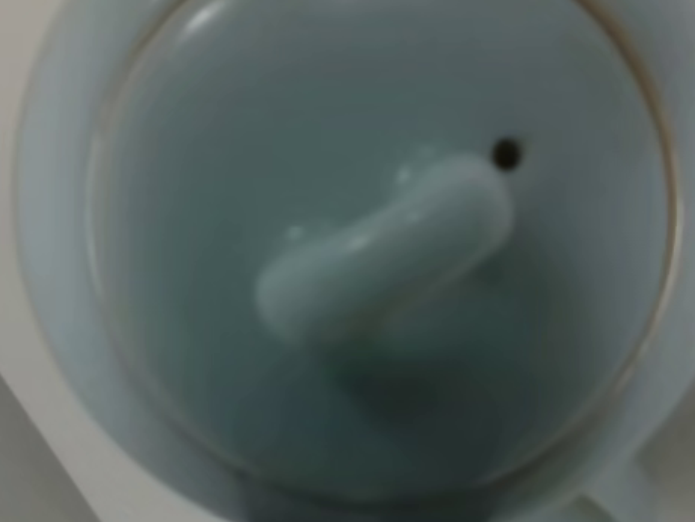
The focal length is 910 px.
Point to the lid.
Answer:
(382,239)

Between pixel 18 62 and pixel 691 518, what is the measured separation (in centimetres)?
21.7

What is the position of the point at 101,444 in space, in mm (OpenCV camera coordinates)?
(-87, 65, 319)

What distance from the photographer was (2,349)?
1.079 ft

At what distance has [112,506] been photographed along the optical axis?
0.33 metres

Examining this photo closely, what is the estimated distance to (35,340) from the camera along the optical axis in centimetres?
31.6

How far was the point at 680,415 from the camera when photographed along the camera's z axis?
199 millimetres

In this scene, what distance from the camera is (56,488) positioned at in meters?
0.35

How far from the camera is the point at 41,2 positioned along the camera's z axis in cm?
25.5

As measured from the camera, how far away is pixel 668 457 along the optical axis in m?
0.20

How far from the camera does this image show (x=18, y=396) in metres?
0.34

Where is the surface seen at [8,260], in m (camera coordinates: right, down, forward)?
(-0.114, 0.000, 0.308)
